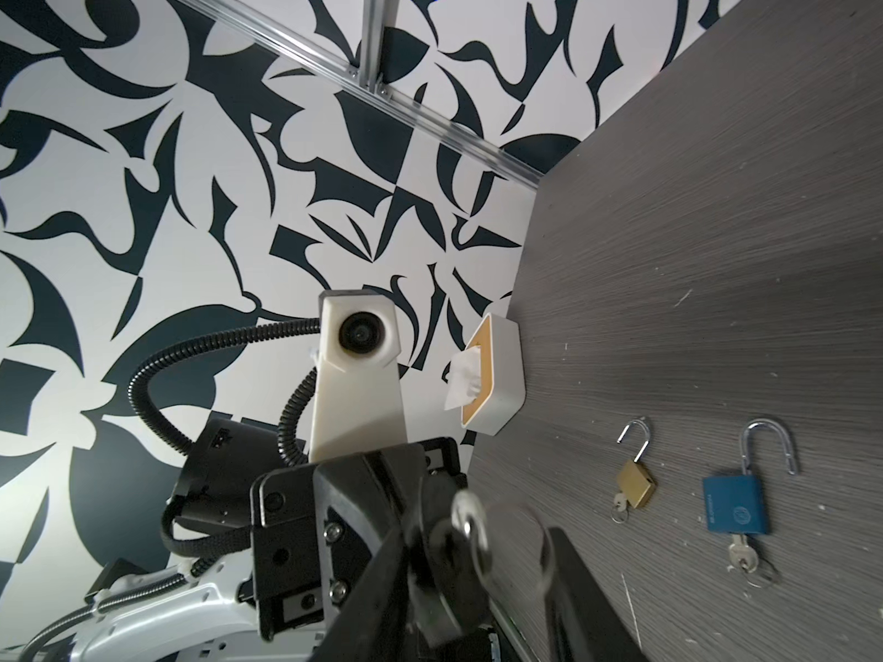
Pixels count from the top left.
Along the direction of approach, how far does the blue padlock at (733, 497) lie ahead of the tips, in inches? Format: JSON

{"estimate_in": 4.6}

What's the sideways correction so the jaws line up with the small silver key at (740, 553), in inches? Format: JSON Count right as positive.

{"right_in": 7.0}

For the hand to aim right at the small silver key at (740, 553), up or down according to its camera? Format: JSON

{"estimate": "down"}

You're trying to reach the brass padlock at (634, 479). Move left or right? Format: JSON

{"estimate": "right"}

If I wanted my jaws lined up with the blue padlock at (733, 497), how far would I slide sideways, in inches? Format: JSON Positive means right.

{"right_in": 7.0}

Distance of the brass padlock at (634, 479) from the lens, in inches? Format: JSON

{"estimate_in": 13.4}

